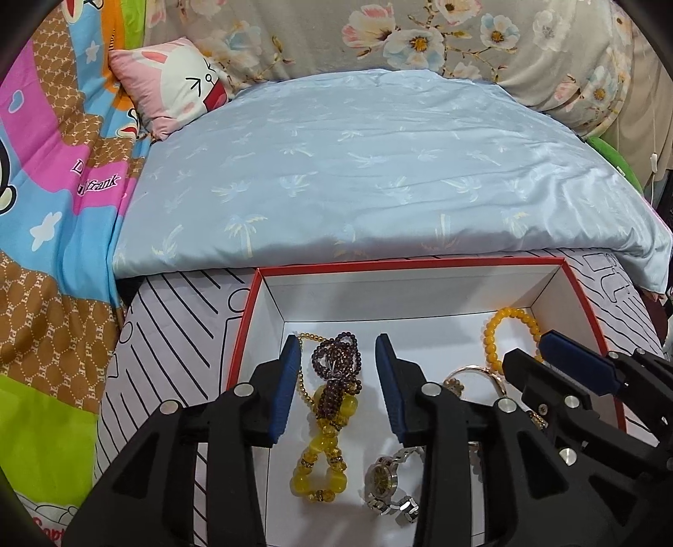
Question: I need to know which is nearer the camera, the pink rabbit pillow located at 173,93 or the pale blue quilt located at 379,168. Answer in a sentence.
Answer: Between the pink rabbit pillow located at 173,93 and the pale blue quilt located at 379,168, the lens is nearest to the pale blue quilt.

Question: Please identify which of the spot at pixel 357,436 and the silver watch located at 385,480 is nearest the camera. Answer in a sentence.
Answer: Comparing how far the spot at pixel 357,436 and the silver watch located at 385,480 are from the camera, the nearer is the silver watch located at 385,480.

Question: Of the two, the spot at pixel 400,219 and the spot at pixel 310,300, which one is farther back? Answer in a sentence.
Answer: Comparing the spot at pixel 400,219 with the spot at pixel 310,300, the object at greater depth is the spot at pixel 400,219.

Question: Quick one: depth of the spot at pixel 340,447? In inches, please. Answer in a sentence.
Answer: The distance from the camera to the spot at pixel 340,447 is 5.4 inches.

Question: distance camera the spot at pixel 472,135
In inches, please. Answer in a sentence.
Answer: The spot at pixel 472,135 lies at roughly 14.1 inches from the camera.

